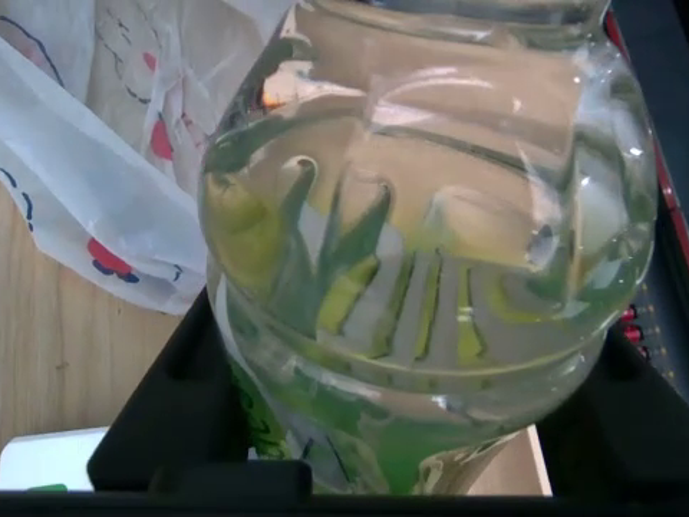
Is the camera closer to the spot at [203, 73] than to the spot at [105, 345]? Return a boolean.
False

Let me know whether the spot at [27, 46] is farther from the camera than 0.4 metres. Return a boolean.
False

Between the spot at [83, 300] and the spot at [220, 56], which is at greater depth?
The spot at [220, 56].

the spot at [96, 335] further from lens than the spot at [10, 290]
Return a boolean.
True

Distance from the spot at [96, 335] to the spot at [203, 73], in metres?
0.217 metres.

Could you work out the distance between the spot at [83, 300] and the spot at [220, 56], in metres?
0.237 metres.

